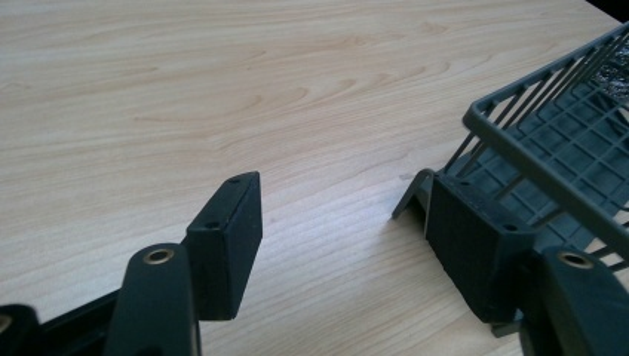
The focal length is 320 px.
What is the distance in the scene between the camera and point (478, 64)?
0.352 meters

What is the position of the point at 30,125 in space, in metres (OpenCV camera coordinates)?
(-0.203, -0.038, 0.228)

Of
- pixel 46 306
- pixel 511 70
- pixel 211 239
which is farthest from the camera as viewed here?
pixel 511 70

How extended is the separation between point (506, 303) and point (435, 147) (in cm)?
21.4

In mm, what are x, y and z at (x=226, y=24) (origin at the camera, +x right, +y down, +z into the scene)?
(-92, -159, 332)

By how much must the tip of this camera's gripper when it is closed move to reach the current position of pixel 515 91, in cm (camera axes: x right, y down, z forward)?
(9.1, -5.1, 4.7)

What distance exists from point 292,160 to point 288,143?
0.058ft

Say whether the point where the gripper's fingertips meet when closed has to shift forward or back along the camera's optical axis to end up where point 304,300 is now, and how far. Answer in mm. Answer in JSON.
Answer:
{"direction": "forward", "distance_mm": 74}

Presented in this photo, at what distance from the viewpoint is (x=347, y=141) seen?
0.262 meters

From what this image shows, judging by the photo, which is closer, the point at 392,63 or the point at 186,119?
the point at 186,119

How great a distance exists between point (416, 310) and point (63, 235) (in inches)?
8.43

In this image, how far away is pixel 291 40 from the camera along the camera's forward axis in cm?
33.0

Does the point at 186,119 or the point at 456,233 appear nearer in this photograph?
the point at 456,233

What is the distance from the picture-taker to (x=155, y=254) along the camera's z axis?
0.068m

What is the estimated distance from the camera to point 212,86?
0.276 m

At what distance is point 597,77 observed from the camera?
296 mm

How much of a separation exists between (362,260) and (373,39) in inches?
9.97

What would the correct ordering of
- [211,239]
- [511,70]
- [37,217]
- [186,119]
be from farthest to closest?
[511,70], [186,119], [37,217], [211,239]

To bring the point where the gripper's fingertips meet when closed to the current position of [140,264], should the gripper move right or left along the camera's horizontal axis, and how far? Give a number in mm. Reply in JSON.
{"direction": "left", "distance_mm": 44}

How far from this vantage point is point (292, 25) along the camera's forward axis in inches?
13.61

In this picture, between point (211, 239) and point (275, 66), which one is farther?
point (275, 66)

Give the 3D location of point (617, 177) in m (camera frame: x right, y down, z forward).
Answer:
(0.235, -0.001, 0.248)

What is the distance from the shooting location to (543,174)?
126 millimetres

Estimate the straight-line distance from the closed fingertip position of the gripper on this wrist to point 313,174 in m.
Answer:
0.126

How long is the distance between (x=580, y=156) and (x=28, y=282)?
0.384m

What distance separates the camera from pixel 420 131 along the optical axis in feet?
0.918

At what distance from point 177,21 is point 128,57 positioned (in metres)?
0.069
